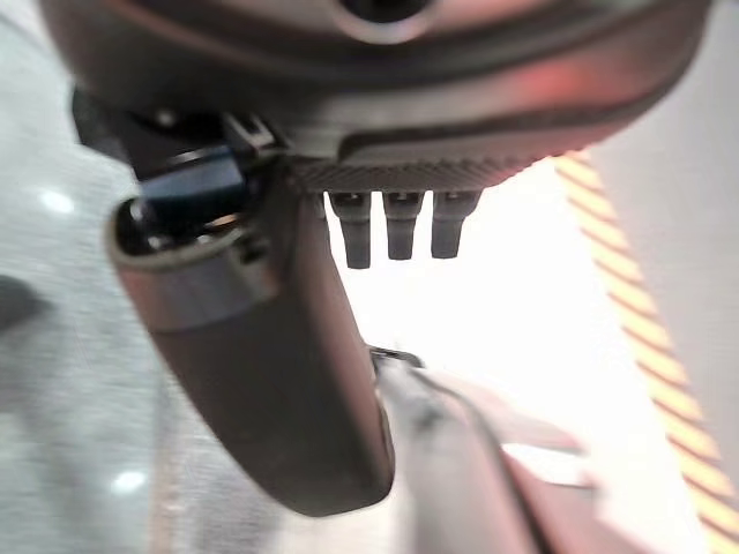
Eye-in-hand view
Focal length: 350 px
Operator: Which is the more faraway one, pixel (275, 139) or pixel (299, 476)?
Robot: Pixel (299, 476).
Operator: Which is the more faraway one, pixel (455, 24) or pixel (364, 376)?
Robot: Pixel (364, 376).
Operator: Which is the more faraway one, pixel (303, 139) or pixel (583, 525)?
Robot: Pixel (583, 525).
